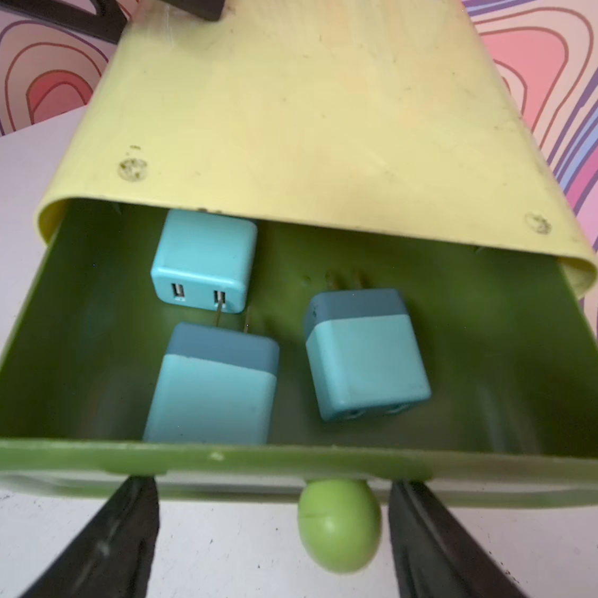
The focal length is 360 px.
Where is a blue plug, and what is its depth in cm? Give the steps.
Pixel: (369, 376)
Opposite edges: (309, 363), (416, 341)
Span in pixels = sqrt((416 - 309)^2 + (363 - 341)^2) = 109 px
Actual span ≈ 4.0 cm
Depth = focal length * actual span / span in pixels = 360 * 4.0 / 109 = 13.2 cm
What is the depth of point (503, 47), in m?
0.326
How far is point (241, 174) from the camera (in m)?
0.123
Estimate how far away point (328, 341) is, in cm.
13.0
